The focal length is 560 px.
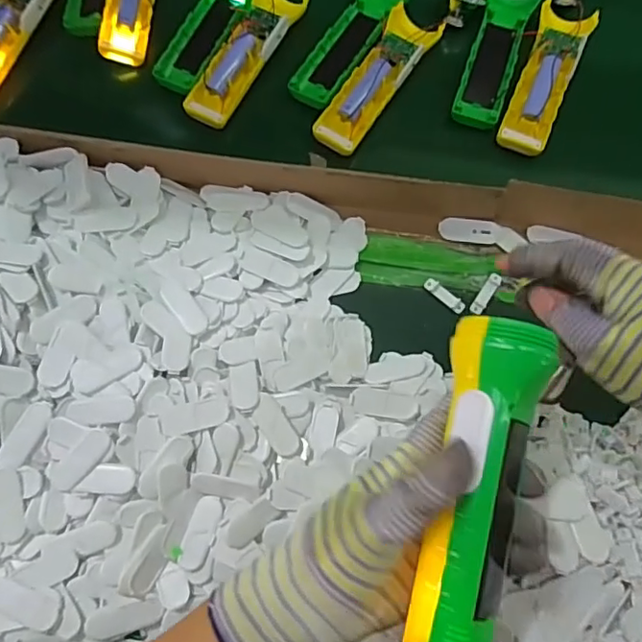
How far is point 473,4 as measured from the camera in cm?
54.6

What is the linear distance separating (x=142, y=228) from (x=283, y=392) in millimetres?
173

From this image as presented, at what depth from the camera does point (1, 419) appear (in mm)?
381

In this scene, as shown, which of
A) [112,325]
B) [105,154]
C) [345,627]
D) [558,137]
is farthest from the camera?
[558,137]

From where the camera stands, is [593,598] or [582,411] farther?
[582,411]

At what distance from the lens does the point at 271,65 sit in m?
0.53

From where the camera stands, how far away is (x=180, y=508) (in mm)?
387

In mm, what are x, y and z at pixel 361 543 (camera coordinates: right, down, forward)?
(18, 98, 247)

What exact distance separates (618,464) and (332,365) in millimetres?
214

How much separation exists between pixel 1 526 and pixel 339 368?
0.25m

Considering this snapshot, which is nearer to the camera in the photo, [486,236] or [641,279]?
[641,279]

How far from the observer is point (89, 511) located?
0.38m

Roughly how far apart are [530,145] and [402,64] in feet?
0.46

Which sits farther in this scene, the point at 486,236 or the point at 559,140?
the point at 559,140

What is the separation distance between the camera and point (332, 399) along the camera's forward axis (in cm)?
41.9

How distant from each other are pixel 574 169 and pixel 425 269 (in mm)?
727

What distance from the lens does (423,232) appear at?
0.47m

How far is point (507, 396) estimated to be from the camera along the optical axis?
0.880 ft

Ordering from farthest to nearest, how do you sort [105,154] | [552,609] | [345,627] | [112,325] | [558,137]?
[558,137] → [105,154] → [112,325] → [552,609] → [345,627]

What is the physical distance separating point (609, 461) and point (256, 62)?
45.0cm

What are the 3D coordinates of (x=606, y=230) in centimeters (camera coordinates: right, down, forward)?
(23.7, -7.5, 47.0)

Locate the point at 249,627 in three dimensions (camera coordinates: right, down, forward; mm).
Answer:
(-35, 148, 273)

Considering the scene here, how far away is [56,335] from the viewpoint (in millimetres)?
399
